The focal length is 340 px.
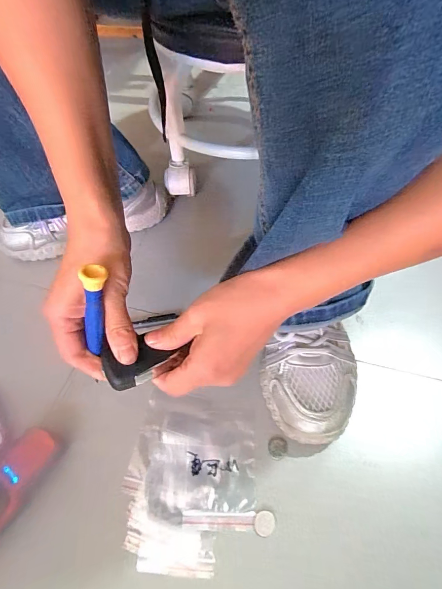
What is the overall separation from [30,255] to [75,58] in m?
0.32

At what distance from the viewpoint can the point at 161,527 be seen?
0.31 metres

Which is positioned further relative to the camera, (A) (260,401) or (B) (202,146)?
(B) (202,146)

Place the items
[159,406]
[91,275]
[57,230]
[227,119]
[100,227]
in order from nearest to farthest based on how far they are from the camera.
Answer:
[91,275], [100,227], [159,406], [57,230], [227,119]

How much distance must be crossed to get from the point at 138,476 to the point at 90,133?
12.27 inches

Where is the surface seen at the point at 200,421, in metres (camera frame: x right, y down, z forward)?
(-0.022, 0.138, 0.364)

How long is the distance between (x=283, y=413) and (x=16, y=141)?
1.336 feet

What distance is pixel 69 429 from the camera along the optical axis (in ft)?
1.22

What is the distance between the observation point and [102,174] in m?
0.24

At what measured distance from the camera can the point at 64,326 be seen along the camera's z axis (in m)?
0.24

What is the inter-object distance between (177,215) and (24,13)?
34.3cm

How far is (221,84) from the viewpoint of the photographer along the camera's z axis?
29.73 inches

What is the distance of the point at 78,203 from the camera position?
23.7cm

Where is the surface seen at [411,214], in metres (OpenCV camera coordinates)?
(0.113, -0.047, 0.200)

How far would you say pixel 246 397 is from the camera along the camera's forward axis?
0.38 metres

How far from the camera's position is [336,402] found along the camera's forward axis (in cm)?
32.5

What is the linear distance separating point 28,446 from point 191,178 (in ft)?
1.36

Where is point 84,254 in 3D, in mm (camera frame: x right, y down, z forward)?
(-94, -27, 231)

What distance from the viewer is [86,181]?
0.770 ft

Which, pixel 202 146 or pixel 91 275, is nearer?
pixel 91 275

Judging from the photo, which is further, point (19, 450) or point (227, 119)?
point (227, 119)

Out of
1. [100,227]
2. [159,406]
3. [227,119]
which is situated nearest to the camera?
[100,227]

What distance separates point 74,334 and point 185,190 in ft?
1.12
